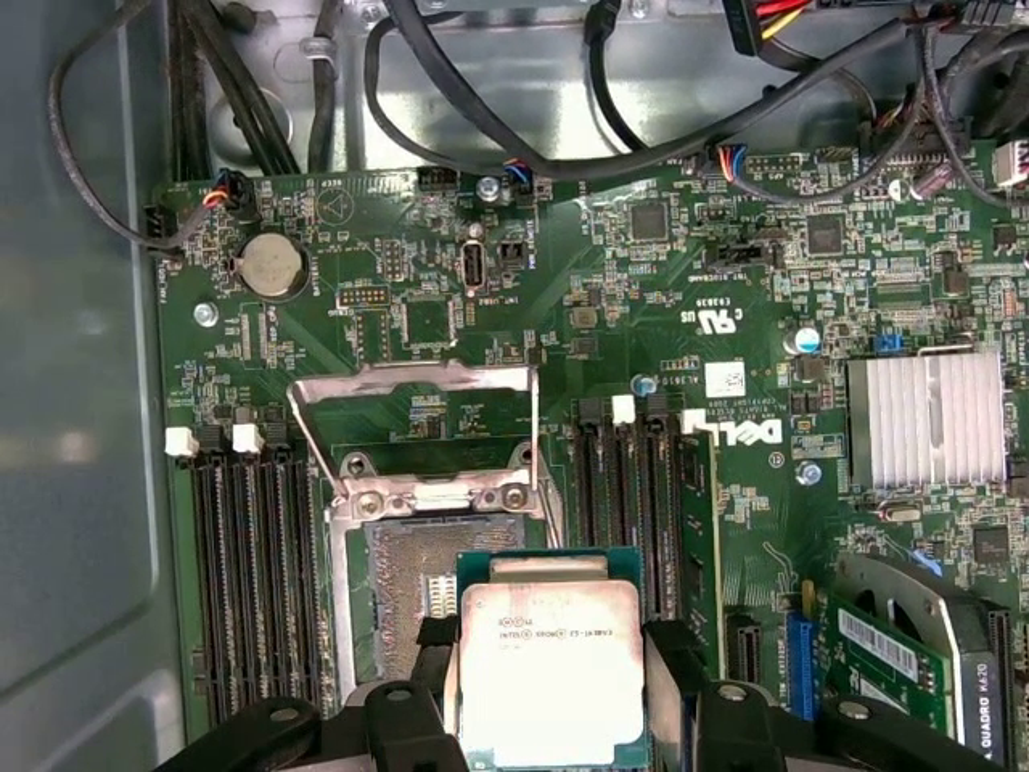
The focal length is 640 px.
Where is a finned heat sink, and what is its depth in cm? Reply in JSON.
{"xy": [925, 422], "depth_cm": 19.9}
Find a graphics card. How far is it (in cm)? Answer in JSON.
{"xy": [917, 645], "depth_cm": 14.8}
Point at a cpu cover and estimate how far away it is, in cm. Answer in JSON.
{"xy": [431, 496], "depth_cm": 20.1}
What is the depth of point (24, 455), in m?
0.151
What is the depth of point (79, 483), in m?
0.169
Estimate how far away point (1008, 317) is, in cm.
20.9
